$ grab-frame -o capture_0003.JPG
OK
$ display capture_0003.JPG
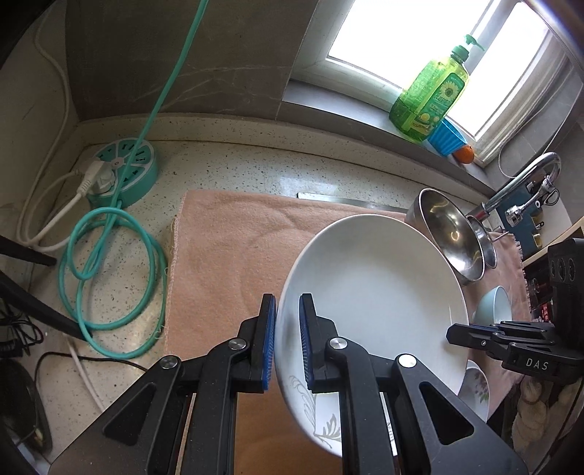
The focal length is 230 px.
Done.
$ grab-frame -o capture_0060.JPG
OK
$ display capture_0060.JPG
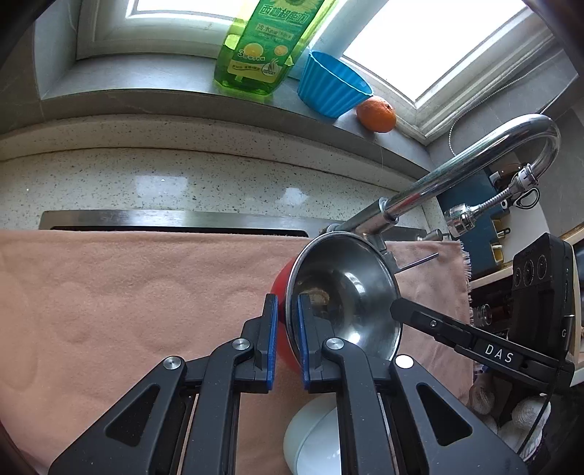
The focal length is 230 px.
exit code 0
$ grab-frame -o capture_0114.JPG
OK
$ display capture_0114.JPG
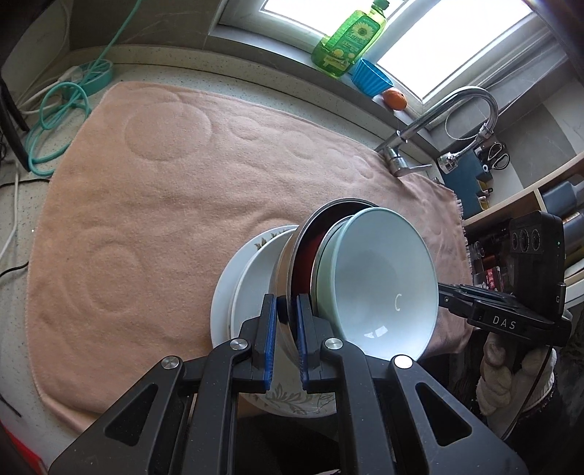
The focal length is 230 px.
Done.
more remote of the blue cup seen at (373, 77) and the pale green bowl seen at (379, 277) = The blue cup.
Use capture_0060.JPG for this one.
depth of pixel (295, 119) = 27 cm.
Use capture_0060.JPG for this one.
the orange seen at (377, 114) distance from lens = 30 cm.
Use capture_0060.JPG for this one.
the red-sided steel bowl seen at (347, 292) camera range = 18 cm.
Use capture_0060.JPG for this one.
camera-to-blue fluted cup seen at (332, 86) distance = 24 cm.
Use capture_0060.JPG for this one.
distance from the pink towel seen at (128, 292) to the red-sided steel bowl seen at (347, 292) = 19 cm.
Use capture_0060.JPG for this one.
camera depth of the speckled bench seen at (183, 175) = 25 cm.
